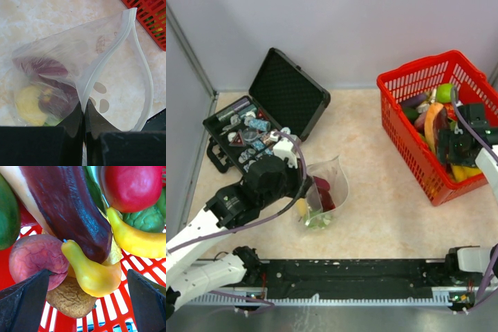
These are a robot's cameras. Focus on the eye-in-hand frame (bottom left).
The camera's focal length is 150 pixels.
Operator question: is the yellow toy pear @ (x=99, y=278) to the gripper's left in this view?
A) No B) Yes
A
